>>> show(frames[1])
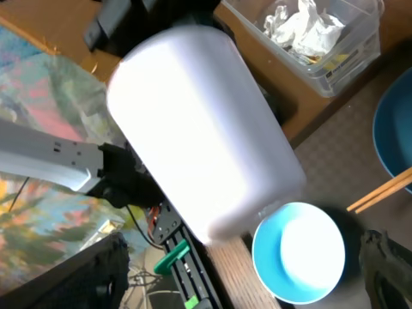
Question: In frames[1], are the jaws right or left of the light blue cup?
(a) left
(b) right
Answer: a

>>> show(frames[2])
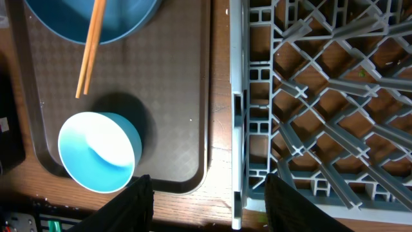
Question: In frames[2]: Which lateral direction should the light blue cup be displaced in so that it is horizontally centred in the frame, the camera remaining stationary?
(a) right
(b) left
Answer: a

